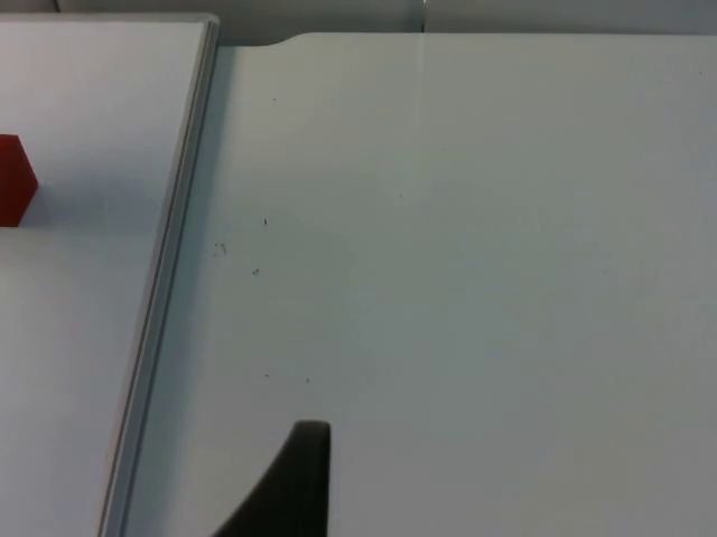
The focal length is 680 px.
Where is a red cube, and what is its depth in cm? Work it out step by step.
Pixel: (18, 181)
Opposite edges: (19, 138), (19, 224)
Size in pixels = 224 - 138 = 86 px
Real size ≈ 6.4 cm
Depth = focal length · real size / size in pixels = 680 · 6.4 / 86 = 50.6 cm
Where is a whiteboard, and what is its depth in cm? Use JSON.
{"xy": [95, 92], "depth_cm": 63.3}
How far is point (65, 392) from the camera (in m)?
0.430
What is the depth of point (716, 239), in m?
0.525
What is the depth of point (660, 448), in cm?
41.3
